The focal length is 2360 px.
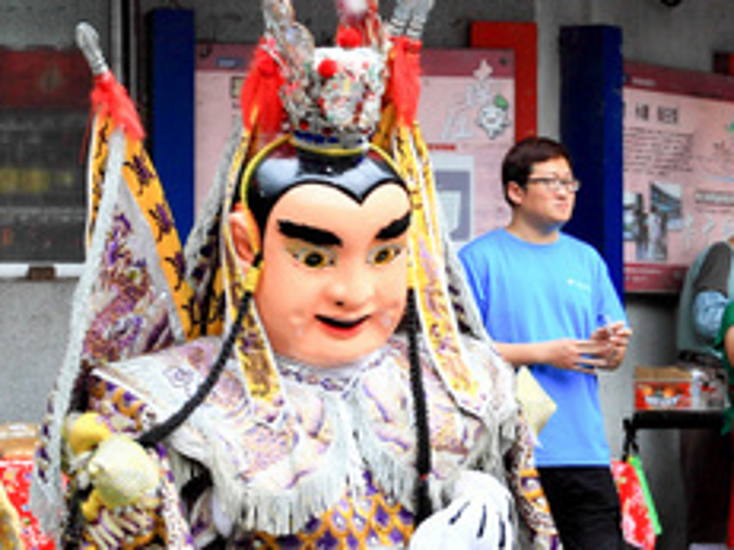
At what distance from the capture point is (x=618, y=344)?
7.01 metres

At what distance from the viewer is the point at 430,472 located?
4625mm

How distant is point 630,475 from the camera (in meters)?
8.53

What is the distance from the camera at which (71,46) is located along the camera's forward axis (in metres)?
9.10

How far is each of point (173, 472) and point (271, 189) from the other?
23.6 inches

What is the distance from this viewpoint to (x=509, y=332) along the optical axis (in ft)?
23.5

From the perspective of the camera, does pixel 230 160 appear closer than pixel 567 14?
Yes

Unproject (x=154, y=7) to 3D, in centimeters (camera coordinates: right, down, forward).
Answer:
(-80, -100, 907)

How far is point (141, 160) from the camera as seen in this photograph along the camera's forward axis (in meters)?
4.80

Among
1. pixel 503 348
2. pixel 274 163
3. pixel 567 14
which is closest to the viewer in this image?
pixel 274 163

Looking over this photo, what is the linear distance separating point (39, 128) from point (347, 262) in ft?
15.2

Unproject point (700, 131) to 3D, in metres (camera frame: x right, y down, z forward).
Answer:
(1.45, -0.63, 10.24)

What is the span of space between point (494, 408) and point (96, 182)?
0.93 metres

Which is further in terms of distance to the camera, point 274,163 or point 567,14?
point 567,14

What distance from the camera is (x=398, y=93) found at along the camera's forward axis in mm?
4832

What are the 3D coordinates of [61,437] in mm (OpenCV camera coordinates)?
(-579, 310, 4561)

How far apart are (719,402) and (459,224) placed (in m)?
1.30

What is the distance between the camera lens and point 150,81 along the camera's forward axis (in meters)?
9.02

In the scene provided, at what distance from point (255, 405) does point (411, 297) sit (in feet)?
1.45

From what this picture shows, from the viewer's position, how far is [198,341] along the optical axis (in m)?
4.77

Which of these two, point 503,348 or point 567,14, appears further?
point 567,14

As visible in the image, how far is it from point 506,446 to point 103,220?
37.1 inches

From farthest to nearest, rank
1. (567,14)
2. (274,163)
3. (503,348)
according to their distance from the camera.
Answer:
(567,14) > (503,348) > (274,163)
